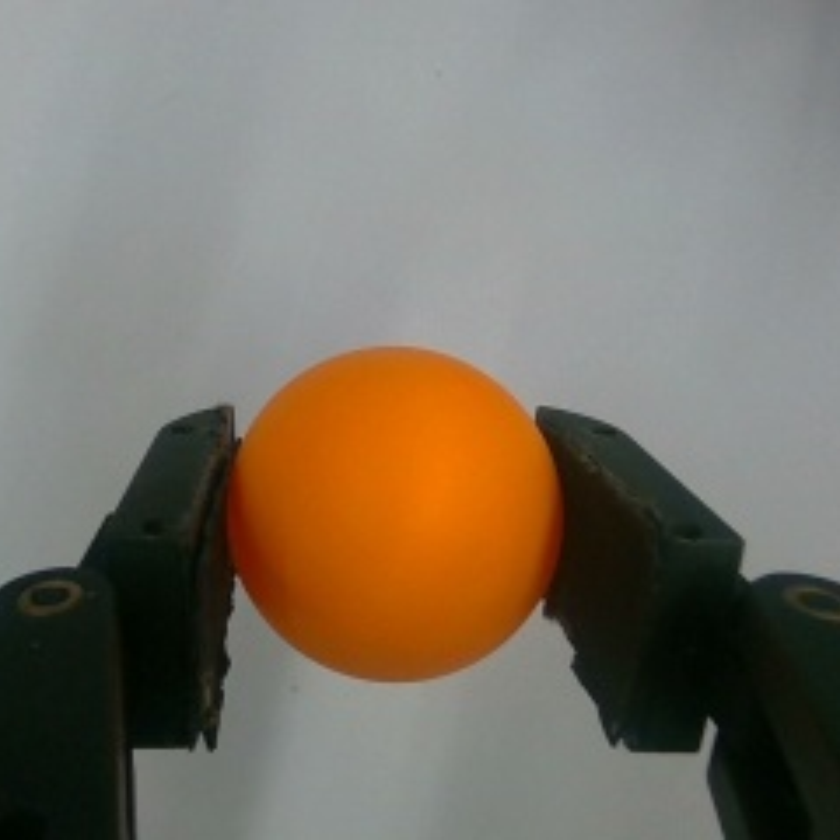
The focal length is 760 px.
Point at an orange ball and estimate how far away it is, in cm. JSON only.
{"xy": [393, 498], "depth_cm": 7.4}
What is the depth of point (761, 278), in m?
0.220
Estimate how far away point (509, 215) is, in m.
0.233
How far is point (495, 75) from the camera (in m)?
0.242
